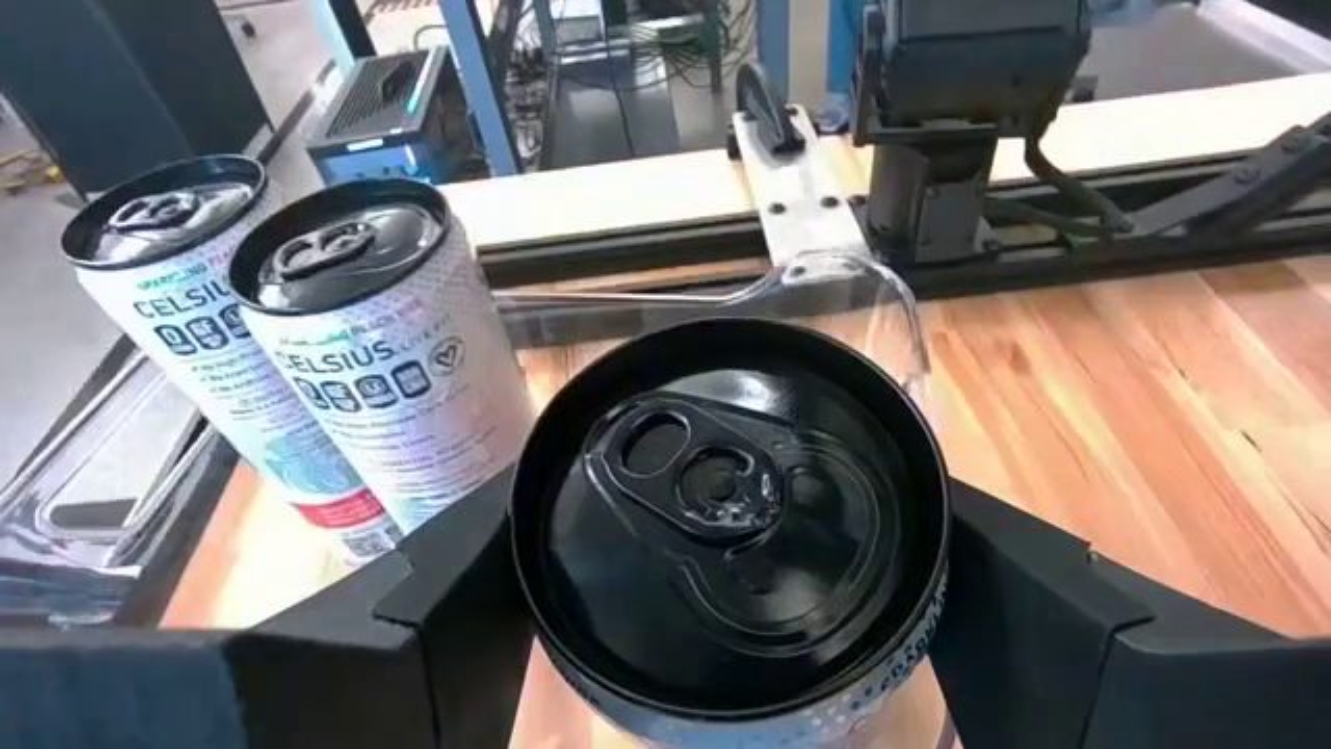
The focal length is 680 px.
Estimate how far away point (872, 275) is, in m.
0.330
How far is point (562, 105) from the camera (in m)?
2.091
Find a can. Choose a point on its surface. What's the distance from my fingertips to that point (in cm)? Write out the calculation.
Where the fingertips would meet: at (732, 497), depth ≈ 11.0 cm
Can: at (150, 240), depth ≈ 17.4 cm
Ahead = object depth − fingertip depth = 17.4 − 11.0 = 6.4 cm
Right of the fingertips ≈ -14.6 cm
Down from the fingertips ≈ -5.6 cm
Distance = √(ahead² + right² + down²) = √(6.4² + (-14.6)² + (-5.6)²) = 16.9 cm
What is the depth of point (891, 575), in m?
0.079
